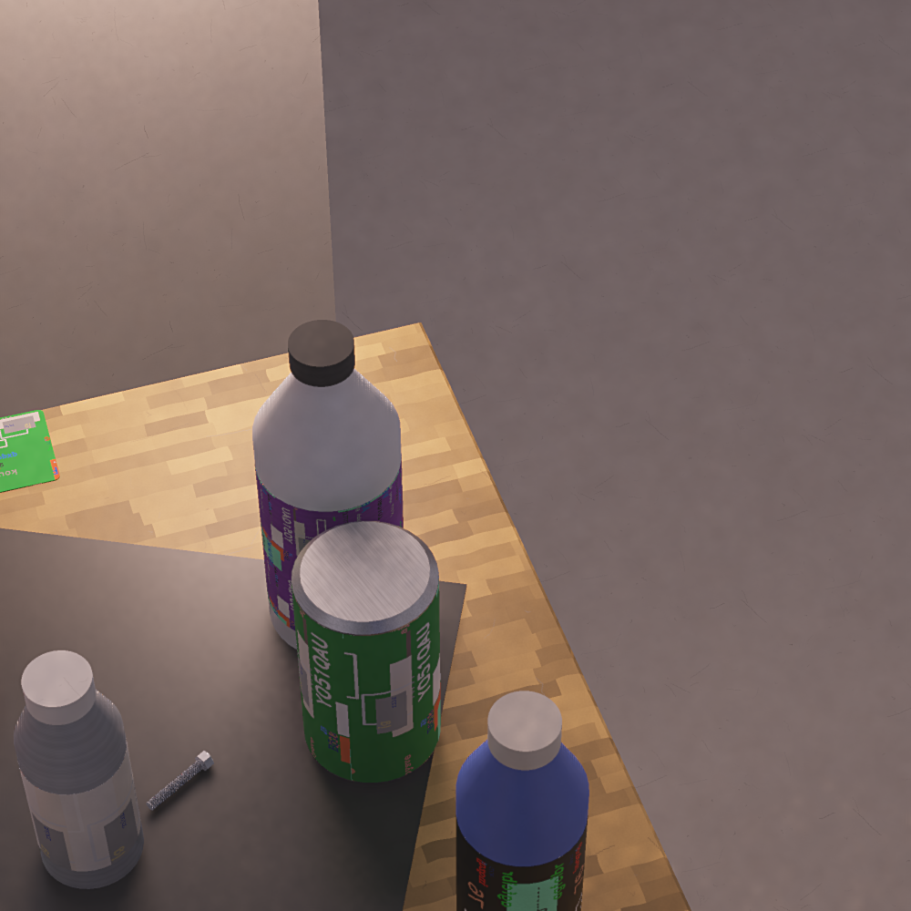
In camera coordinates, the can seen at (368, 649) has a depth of 101.6 cm.
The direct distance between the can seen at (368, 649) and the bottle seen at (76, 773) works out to 13.7 cm.
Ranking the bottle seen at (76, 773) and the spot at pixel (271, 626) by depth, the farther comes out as the spot at pixel (271, 626).
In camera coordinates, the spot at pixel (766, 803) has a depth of 219.1 cm.
